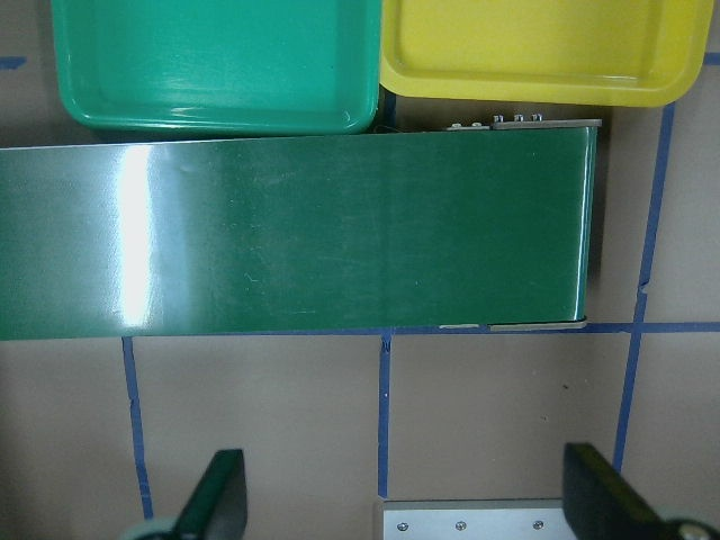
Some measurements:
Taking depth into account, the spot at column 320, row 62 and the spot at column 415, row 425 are 34.7 centimeters apart.
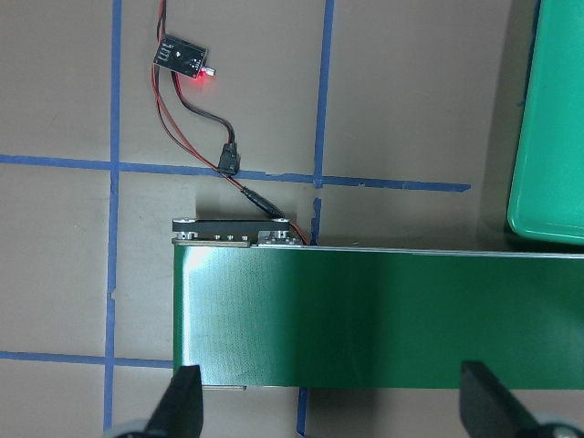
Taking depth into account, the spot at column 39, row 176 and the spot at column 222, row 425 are 37.5 centimeters apart.
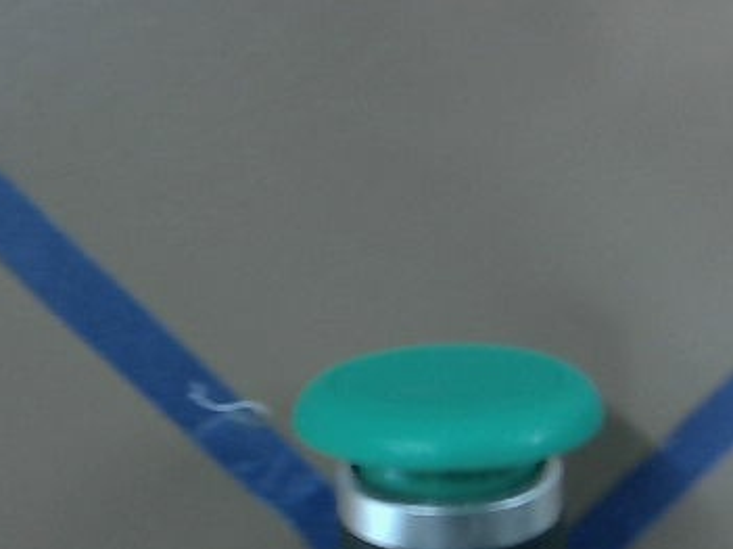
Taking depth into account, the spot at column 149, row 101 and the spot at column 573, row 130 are 6.4 centimeters apart.
